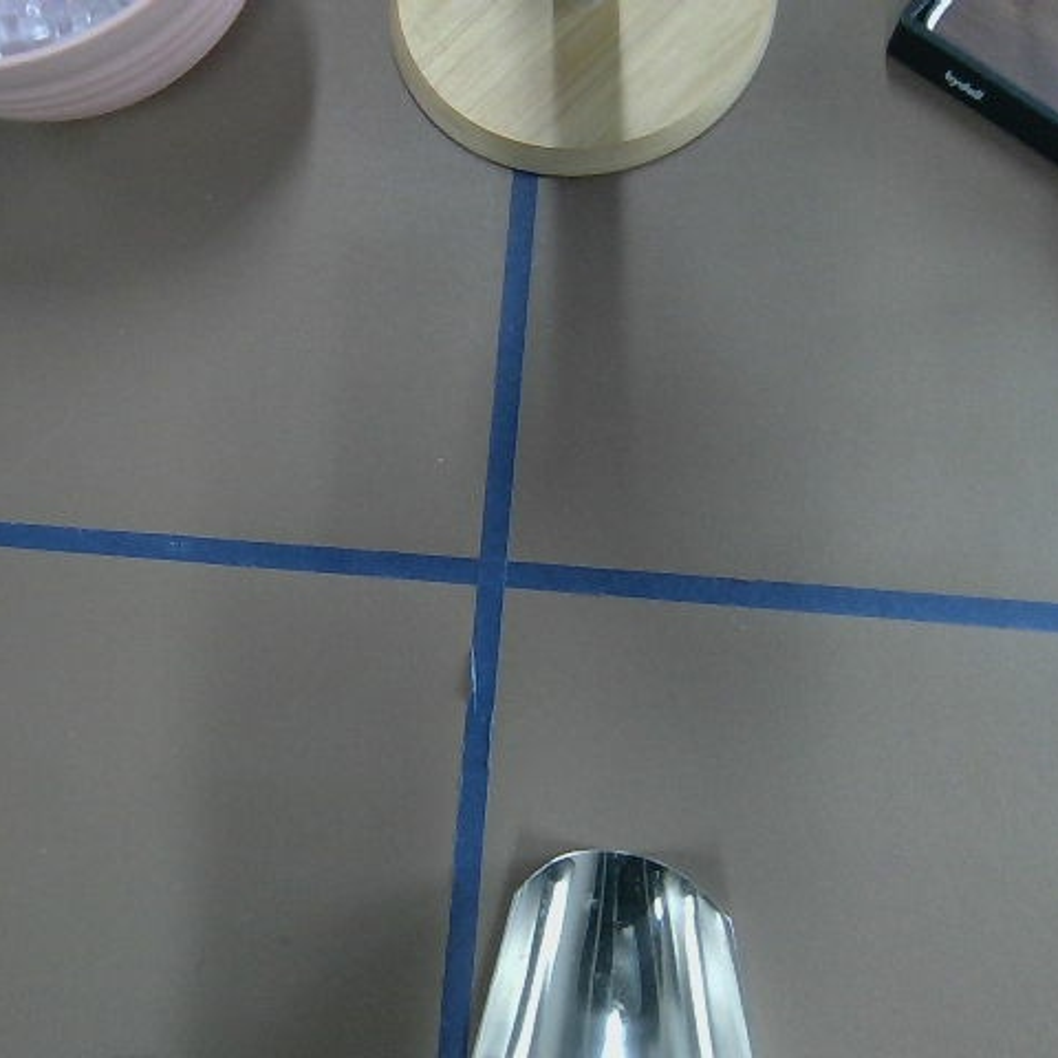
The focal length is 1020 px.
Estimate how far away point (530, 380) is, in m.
0.388
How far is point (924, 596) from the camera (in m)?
0.358
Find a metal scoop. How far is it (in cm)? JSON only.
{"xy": [613, 968], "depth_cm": 33.4}
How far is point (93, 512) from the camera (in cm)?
40.1
